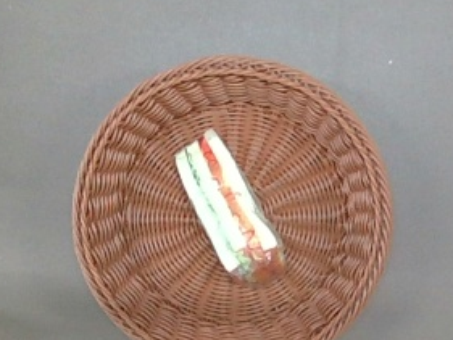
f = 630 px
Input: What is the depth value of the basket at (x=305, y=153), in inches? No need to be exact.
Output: 24
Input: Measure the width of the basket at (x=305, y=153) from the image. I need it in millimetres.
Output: 293
